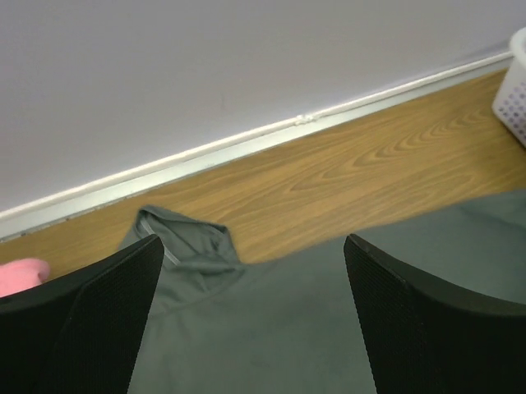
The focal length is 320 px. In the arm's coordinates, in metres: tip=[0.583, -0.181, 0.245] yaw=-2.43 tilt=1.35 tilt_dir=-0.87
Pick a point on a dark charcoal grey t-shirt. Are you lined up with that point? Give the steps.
Dark charcoal grey t-shirt: pixel (271, 327)
Spot straight below the gripper: (252, 310)
Gap right in the picture: about 0.020 m
Gap up in the picture: about -0.017 m
Picture right, in the arm's axes = (cos(yaw), sin(yaw)) = (cos(-2.43), sin(-2.43)) = (-0.757, -0.653)
Picture up, in the arm's axes = (-sin(yaw), cos(yaw)) = (0.653, -0.757)
Move = gap right * picture right + gap up * picture up = 0.020 * (-0.757, -0.653) + (-0.017) * (0.653, -0.757) = (-0.026, 0.000) m
Goal = tip + move = (0.583, -0.181) + (-0.026, 0.000) = (0.557, -0.181) m
Distance to move = sqrt((-0.026)^2 + 0.000^2) = 0.026 m
Lined up (within 0.02 m)? 0.026 >= 0.02, so no
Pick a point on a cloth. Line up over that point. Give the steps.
Cloth: pixel (25, 274)
Spot straight below the gripper: (252, 310)
Gap right in the picture: about -0.195 m
Gap up in the picture: about 0.017 m
Picture right, in the arm's axes = (cos(yaw), sin(yaw)) = (cos(-2.43), sin(-2.43)) = (-0.757, -0.653)
Picture up, in the arm's axes = (-sin(yaw), cos(yaw)) = (0.653, -0.757)
Move = gap right * picture right + gap up * picture up = -0.195 * (-0.757, -0.653) + 0.017 * (0.653, -0.757) = (0.159, 0.114) m
Goal = tip + move = (0.583, -0.181) + (0.159, 0.114) = (0.742, -0.067) m
Distance to move = sqrt(0.159^2 + 0.114^2) = 0.196 m
Lined up before the move (within 0.02 m)? 0.196 >= 0.02, so no
